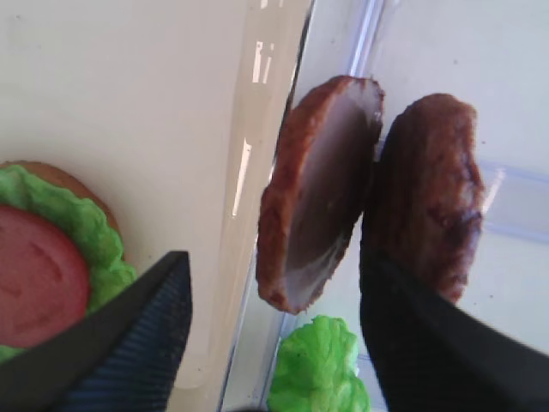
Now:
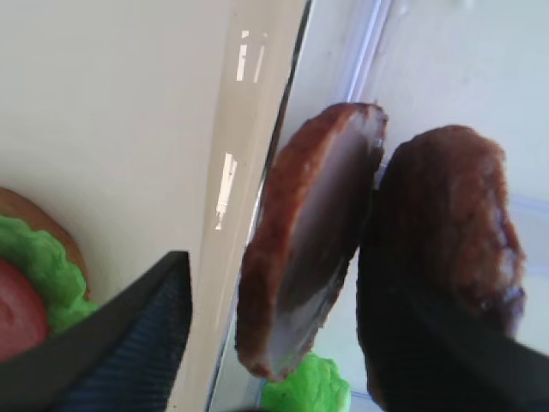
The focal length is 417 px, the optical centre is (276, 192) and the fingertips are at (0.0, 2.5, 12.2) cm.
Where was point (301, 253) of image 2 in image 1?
[309, 195]
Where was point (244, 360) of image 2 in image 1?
[263, 289]
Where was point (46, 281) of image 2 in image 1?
[89, 244]
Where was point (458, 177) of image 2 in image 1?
[434, 130]
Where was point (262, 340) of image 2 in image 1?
[278, 266]
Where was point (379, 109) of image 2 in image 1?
[375, 83]
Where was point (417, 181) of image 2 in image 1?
[406, 143]
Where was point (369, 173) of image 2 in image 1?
[369, 145]
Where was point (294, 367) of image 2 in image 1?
[306, 306]
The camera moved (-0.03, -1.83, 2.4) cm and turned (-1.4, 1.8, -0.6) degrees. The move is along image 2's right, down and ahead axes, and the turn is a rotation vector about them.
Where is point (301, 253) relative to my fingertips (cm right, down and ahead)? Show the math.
Same point in image 1: (309, 195)
Lens distortion: small
Without the rotation = (309, 195) rotated by (1.4, -1.8, 0.6) degrees = (296, 185)
Parallax in y = 185 - 253 = -68 px
Pixels from centre = 185 - 192 = -7 px
Depth = (focal length * move down - pixels from centre * move ahead) / parallax = (417 * (-1.83) - (-7) * 2.4) / (-68) = (-763.11 - (-16.8)) / (-68) = -746.31 / (-68) = 11.0 cm
Right of the camera = (x - centre x) * depth / focal length = (301 - 276) * 11.0 / 417 = 0.7 cm
Down from the camera = (y - centre y) * depth / focal length = (253 - 192) * 11.0 / 417 = 1.6 cm
Offset = (right, down, depth) - fingertips = (0.7, 1.6, 11.0) - (0.0, 2.5, 12.2) = (0.7, -0.9, -1.2) cm
Between the fingers? maybe
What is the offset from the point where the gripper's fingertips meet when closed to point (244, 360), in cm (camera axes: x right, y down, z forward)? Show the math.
Same point in image 1: (263, 289)
Lens distortion: small
Without the rotation = (263, 289) rotated by (1.4, -1.8, 0.6) degrees = (249, 278)
Parallax in y = 278 - 360 = -82 px
Pixels from centre = 278 - 192 = 86 px
Depth = (focal length * move down - pixels from centre * move ahead) / parallax = (417 * (-1.83) - 86 * 2.4) / (-82) = (-763.11 - 206.4) / (-82) = -969.51 / (-82) = 11.8 cm
Right of the camera = (x - centre x) * depth / focal length = (244 - 276) * 11.8 / 417 = -0.9 cm
Down from the camera = (y - centre y) * depth / focal length = (360 - 192) * 11.8 / 417 = 4.8 cm
Offset = (right, down, depth) - fingertips = (-0.9, 4.8, 11.8) - (0.0, 2.5, 12.2) = (-0.9, 2.3, -0.4) cm
Between the fingers? no
